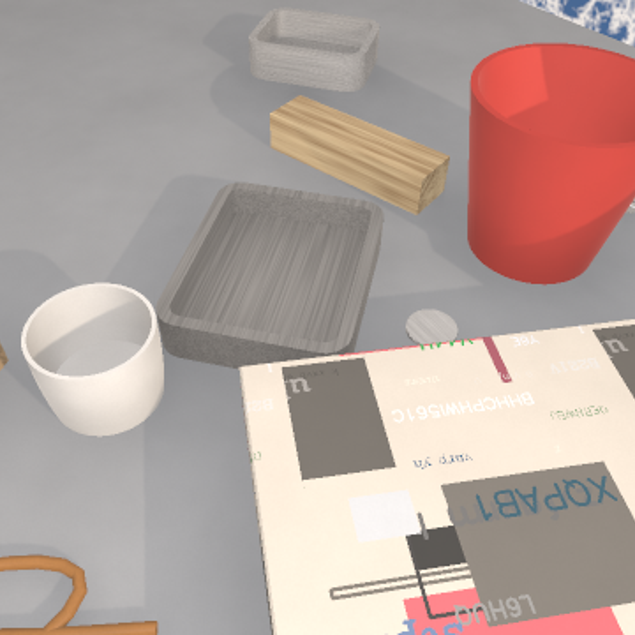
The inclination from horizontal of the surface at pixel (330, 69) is 90°.
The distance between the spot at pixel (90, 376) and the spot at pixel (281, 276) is 0.109 metres.
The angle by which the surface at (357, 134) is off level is 0°.
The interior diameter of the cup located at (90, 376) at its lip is 0.045 metres.
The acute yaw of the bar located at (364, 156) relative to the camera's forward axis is 53°.
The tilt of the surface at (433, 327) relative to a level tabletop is 0°.
